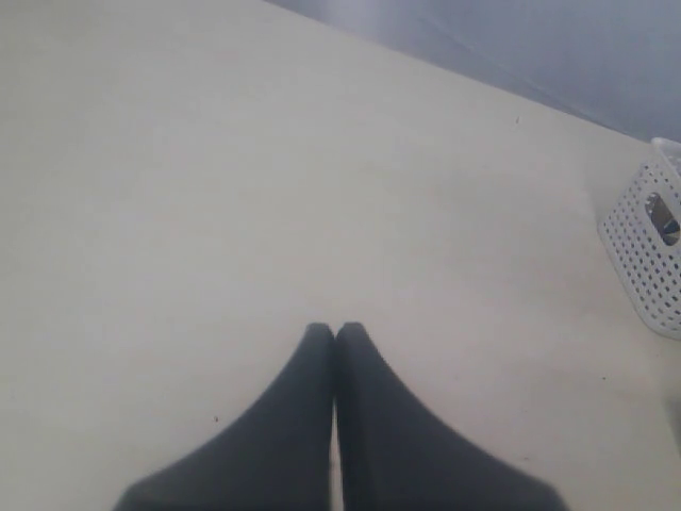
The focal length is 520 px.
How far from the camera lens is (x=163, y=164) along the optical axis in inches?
14.37

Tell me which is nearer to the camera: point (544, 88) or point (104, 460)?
point (104, 460)

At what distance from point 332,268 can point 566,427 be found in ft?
0.547

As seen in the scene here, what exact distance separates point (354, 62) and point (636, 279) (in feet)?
1.193

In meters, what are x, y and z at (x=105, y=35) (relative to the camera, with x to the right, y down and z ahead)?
(-0.205, -0.173, 0.465)

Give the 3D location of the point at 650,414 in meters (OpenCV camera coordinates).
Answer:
(0.199, 0.116, 0.337)

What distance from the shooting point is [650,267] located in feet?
1.323

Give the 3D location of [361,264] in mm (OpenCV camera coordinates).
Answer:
(15, 22, 353)

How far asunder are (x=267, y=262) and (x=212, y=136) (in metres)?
0.133

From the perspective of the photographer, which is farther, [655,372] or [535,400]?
[655,372]

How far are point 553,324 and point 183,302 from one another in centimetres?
25.1

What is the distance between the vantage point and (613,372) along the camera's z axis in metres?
0.354

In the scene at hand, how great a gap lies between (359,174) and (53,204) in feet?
0.734

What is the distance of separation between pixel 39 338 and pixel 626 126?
778mm

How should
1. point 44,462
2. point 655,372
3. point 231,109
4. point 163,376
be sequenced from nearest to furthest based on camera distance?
point 44,462
point 163,376
point 655,372
point 231,109

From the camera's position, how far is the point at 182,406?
0.812ft

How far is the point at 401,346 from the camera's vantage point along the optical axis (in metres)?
0.312

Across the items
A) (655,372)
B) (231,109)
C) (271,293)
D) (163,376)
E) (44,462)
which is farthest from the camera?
(231,109)

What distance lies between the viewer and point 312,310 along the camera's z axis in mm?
311

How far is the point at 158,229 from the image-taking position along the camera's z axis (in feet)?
1.053

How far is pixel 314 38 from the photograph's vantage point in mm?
609

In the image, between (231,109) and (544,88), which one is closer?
(231,109)

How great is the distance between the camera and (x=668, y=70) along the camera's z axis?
2.300 ft
